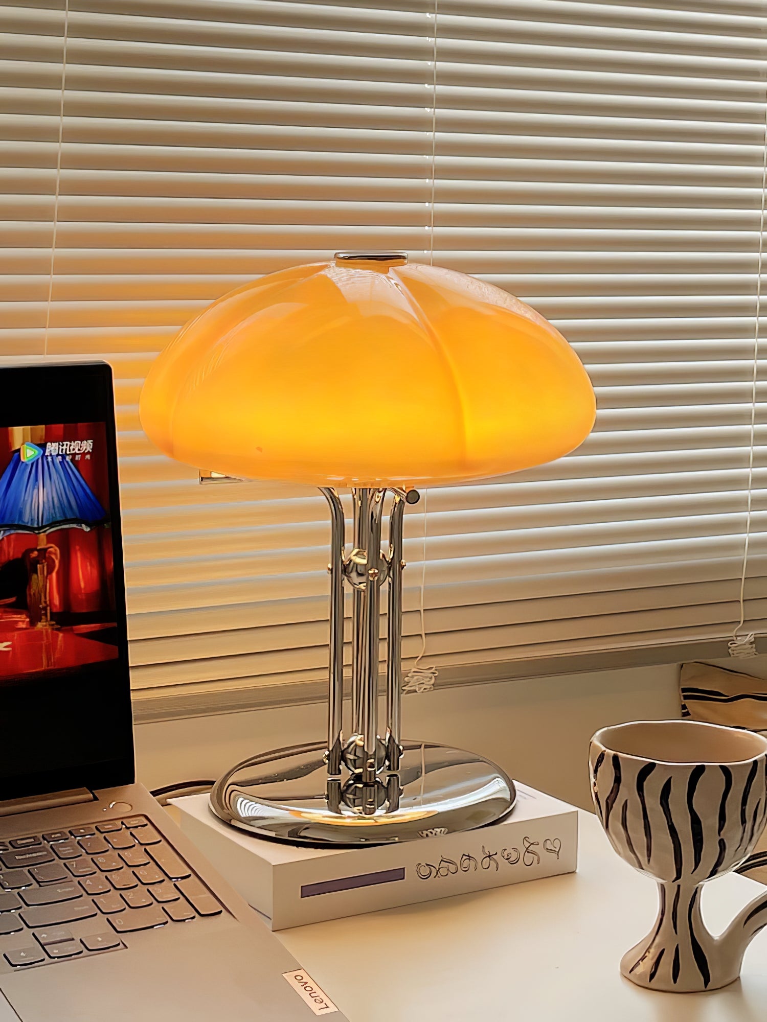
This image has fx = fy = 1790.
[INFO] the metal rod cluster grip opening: 0.05 m
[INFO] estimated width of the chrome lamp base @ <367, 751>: 0.22 m
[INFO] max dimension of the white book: 0.26 m
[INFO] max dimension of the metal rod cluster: 0.25 m
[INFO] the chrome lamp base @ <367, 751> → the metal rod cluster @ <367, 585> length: 0.13 m
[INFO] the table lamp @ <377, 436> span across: 0.29 m
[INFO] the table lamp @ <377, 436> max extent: 0.41 m
